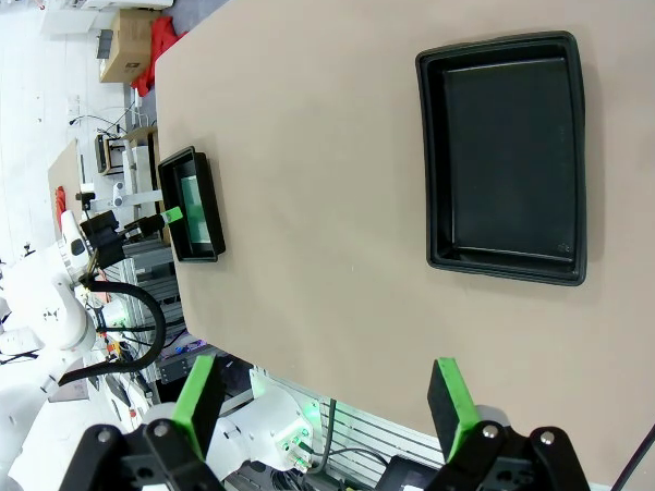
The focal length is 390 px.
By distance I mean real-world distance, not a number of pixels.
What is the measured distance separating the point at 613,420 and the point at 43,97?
11.536 ft

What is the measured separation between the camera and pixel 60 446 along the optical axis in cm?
222.8

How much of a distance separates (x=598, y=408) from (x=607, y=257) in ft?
0.456

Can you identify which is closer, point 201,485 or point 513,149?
point 201,485

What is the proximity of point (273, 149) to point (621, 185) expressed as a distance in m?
0.403

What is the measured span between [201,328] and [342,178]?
489 millimetres

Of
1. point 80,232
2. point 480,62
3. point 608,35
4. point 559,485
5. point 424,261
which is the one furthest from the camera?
point 80,232

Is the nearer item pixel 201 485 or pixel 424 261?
pixel 201 485

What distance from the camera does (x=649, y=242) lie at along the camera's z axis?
0.226 metres

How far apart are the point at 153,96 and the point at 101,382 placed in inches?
82.54

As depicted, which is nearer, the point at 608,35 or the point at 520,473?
the point at 520,473

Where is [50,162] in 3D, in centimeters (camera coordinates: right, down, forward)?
(-216.0, -66.6, 246.1)

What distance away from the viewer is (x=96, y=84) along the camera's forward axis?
2648mm

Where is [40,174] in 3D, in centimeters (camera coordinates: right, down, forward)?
(-221.9, -56.8, 241.3)

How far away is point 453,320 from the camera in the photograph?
364mm

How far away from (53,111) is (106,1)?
3.406ft

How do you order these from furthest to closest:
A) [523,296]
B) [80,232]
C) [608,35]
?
[80,232]
[523,296]
[608,35]

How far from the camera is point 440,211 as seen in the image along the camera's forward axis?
1.085 feet

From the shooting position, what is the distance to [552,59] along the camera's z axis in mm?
250

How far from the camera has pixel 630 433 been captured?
0.244m

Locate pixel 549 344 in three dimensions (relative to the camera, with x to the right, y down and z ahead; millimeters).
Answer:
(197, 86, 298)

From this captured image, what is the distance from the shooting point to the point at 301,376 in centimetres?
54.8

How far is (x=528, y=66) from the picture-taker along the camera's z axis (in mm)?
267
